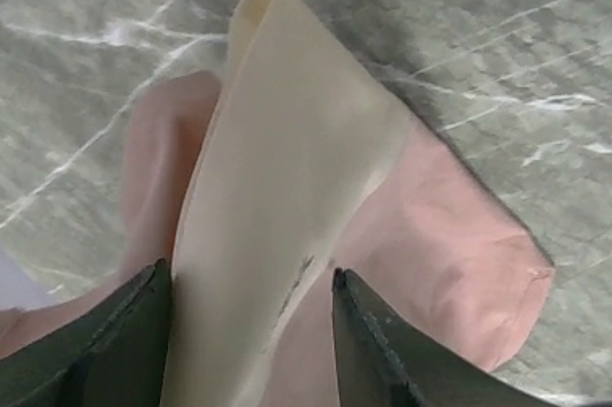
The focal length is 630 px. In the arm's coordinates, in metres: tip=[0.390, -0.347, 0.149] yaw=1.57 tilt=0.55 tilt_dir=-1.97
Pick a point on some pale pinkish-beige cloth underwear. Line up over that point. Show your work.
Pale pinkish-beige cloth underwear: pixel (449, 267)
Spot straight below the gripper: (252, 281)
Gap right in the image ≈ 0.022 m
Gap up in the image ≈ -0.089 m (measured in the arm's xy plane; from this camera angle, the point appears above the landing spot)
Image right, in the arm's axes = (cos(yaw), sin(yaw)) = (cos(1.57), sin(1.57)) = (0.001, 1.000)
Image up, in the arm's axes = (-sin(yaw), cos(yaw)) = (-1.000, 0.001)
Move = gap right × image right + gap up × image up = 0.022 × (0.001, 1.000) + (-0.089) × (-1.000, 0.001) = (0.089, 0.022) m
Target = tip + move = (0.390, -0.347) + (0.089, 0.022) = (0.479, -0.325) m
Distance to move = √(0.089² + 0.022²) = 0.092 m
Already lined up (within 0.02 m)? 0.092 ≥ 0.02, so no
